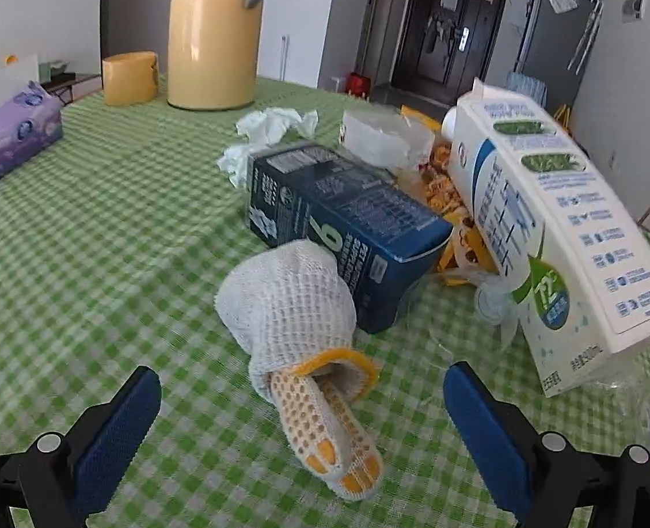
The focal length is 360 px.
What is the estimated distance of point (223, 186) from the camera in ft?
0.982

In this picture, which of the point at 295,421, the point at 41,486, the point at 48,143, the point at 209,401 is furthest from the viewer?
the point at 48,143

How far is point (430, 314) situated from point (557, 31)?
3008mm

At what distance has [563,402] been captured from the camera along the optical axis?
0.186 meters

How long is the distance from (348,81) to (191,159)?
9.837 ft

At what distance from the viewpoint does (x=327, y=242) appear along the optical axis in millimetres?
197

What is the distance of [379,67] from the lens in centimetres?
374.0

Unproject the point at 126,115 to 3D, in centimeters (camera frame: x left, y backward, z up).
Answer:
(27.9, -41.4, 21.4)

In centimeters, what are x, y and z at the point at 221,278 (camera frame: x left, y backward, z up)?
(6.5, -21.7, -0.9)

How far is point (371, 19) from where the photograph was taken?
2.970 meters

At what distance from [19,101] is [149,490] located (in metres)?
0.433

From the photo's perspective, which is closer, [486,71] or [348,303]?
[348,303]

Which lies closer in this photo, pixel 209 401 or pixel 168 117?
pixel 209 401

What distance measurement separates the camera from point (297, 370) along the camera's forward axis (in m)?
0.126

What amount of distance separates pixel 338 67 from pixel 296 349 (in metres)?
3.167

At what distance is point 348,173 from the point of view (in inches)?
8.70

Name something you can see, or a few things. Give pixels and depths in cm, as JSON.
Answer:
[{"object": "purple tissue box", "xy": [8, 141], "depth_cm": 25.7}, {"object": "yellow thermos jug", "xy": [213, 15], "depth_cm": 36.2}, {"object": "green checked tablecloth", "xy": [75, 251], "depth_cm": 20.8}, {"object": "white milk carton", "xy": [552, 234], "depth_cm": 15.0}, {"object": "yellow cup", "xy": [129, 78], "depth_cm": 42.5}, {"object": "dark blue carton", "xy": [345, 222], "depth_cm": 18.4}]

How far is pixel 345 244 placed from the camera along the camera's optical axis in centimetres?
18.8
